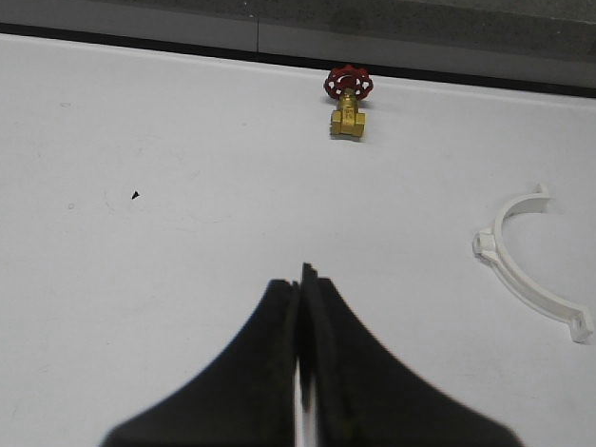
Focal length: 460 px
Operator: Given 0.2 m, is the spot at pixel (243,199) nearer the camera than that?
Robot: no
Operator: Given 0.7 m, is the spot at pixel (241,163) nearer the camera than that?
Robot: yes
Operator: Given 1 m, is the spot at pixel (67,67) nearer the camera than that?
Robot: yes
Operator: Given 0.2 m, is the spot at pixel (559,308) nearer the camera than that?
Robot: no
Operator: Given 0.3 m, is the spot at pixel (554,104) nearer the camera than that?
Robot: no
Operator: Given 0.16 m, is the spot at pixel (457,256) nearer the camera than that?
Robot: no
